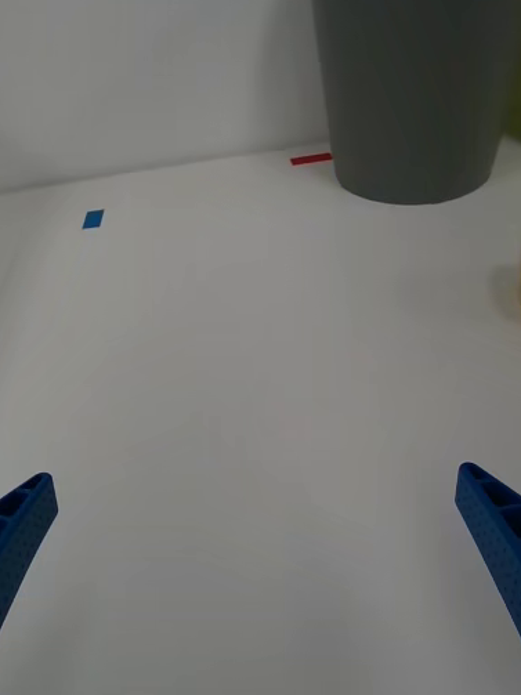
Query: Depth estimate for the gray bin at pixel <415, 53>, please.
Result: Approx. 40.2cm
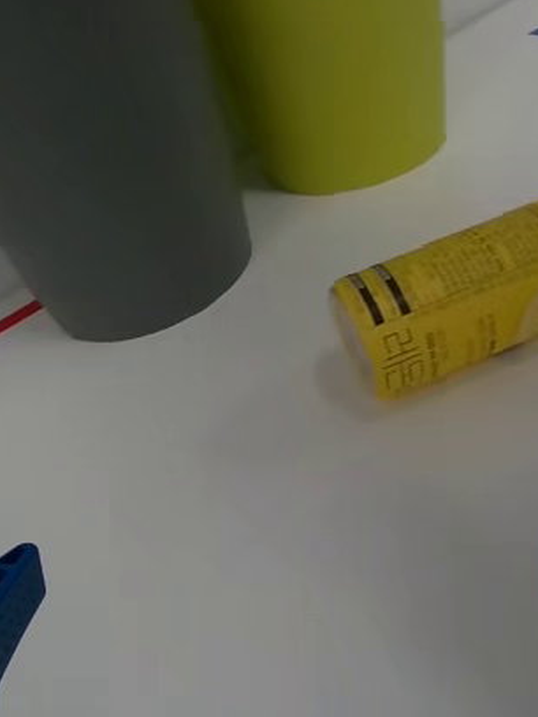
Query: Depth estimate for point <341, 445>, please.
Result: Approx. 33.8cm
